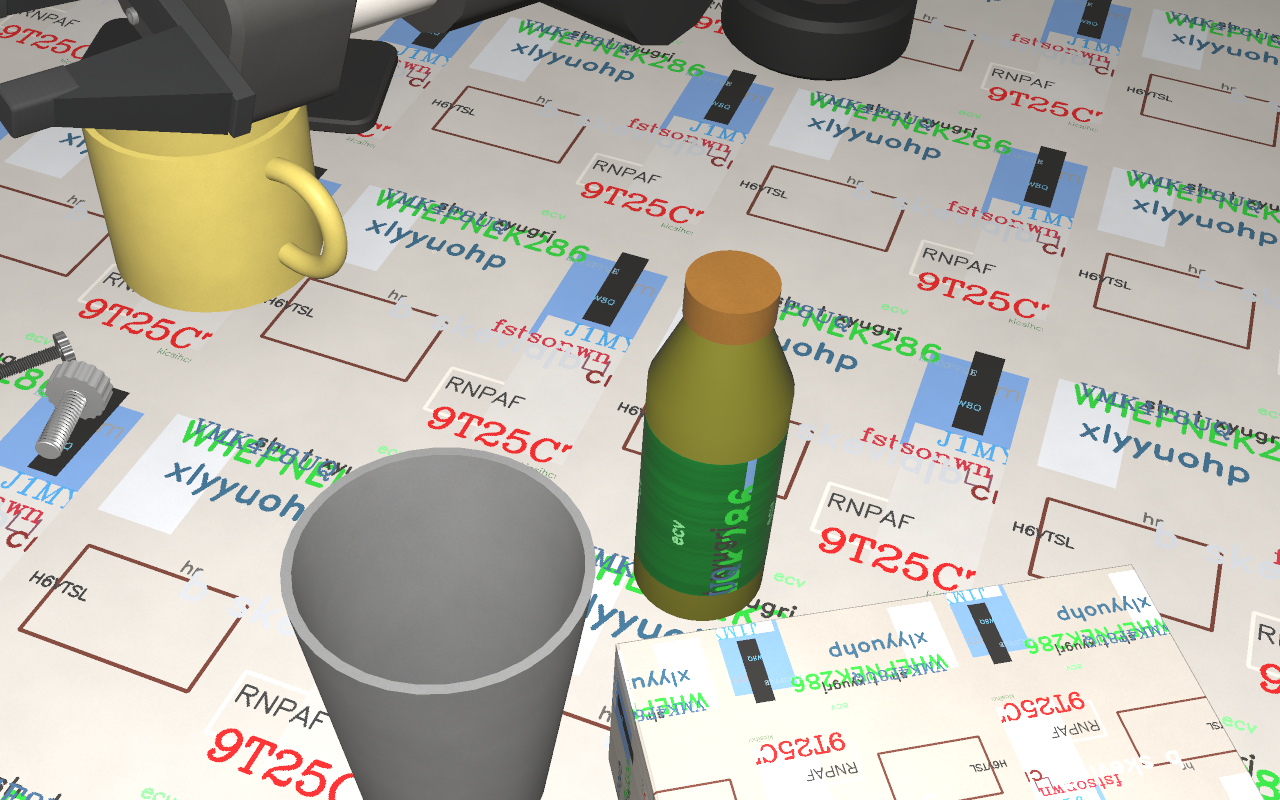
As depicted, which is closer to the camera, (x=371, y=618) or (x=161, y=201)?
(x=371, y=618)

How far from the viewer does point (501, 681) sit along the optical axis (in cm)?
39.9

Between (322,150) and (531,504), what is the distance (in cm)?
34.6

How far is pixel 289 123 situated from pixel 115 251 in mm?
103

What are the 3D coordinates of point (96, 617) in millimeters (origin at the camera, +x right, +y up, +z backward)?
(-194, -78, -541)

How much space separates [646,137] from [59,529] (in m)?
0.344

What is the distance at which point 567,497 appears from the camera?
44.5cm

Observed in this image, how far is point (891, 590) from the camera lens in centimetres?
56.7

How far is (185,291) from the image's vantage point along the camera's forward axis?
647mm

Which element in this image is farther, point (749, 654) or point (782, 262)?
point (782, 262)

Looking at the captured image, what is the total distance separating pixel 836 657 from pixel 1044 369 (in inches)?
9.56

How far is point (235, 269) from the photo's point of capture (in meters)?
0.643

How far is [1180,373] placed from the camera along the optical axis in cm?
65.9

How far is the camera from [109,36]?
78.6 centimetres

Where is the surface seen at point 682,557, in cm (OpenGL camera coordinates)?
(1.5, -5.5, -52.9)

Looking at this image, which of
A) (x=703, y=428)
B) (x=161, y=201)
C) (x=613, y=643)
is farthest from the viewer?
(x=161, y=201)

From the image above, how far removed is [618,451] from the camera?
2.002 feet
